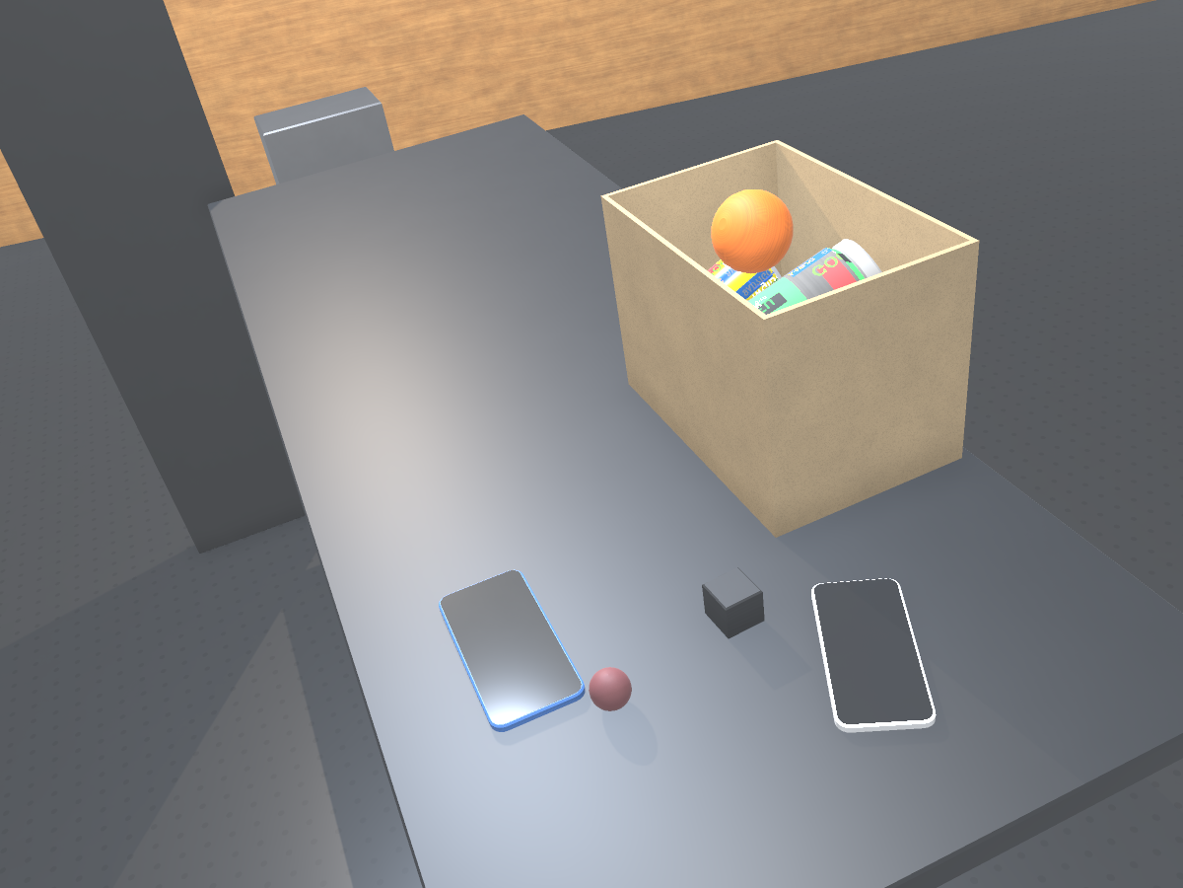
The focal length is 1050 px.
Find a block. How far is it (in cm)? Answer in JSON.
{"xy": [733, 603], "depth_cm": 81.2}
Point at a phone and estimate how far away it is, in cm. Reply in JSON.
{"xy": [510, 650], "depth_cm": 84.2}
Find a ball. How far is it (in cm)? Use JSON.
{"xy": [610, 689], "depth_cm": 77.0}
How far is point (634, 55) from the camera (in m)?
3.828
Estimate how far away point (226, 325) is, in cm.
193.7
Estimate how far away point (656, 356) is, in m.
1.035
